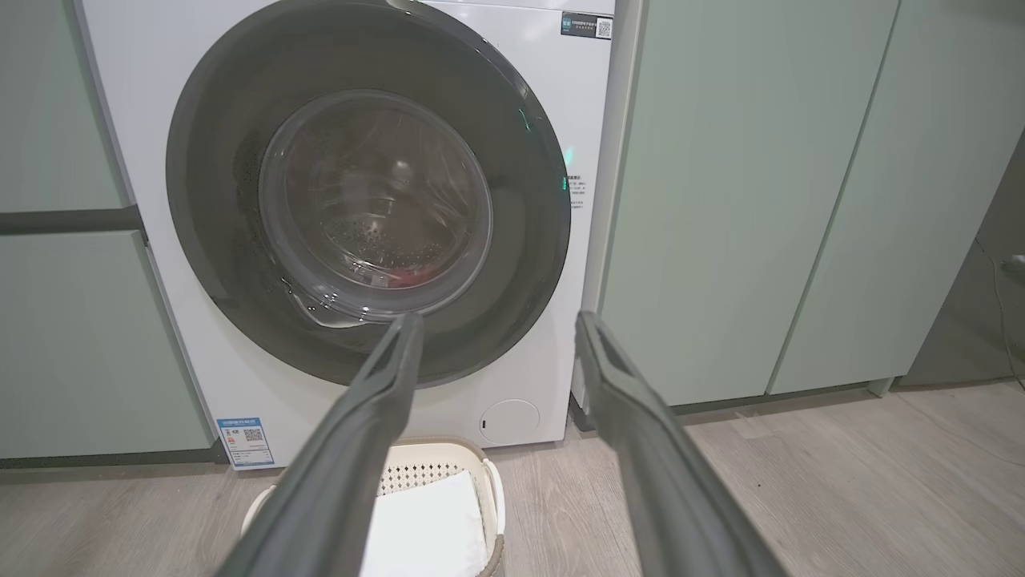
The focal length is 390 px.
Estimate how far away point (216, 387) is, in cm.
60.9
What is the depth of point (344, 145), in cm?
51.6
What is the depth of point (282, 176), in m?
0.516
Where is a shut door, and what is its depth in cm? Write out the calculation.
Pixel: (215, 264)
Edges: (167, 193), (569, 193)
Size in the image = 569 - 167 = 402 px
Actual size ~ 49.7 cm
Depth = focal length * actual size / size in the image = 390 * 49.7 / 402 = 48.2 cm
